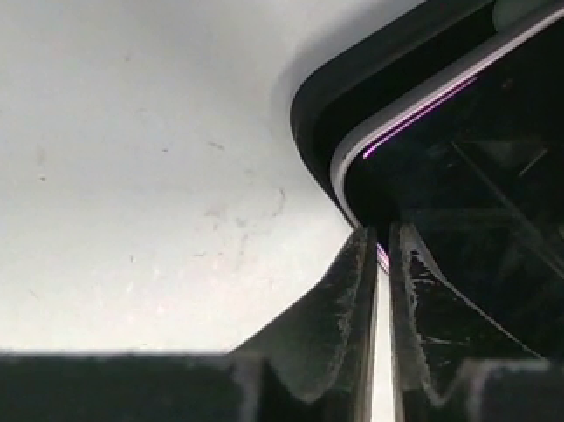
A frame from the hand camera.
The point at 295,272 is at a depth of 0.18 m.
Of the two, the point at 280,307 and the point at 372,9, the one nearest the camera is the point at 372,9.
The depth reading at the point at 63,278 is 0.16 m.
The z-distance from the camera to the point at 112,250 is 0.16 m.
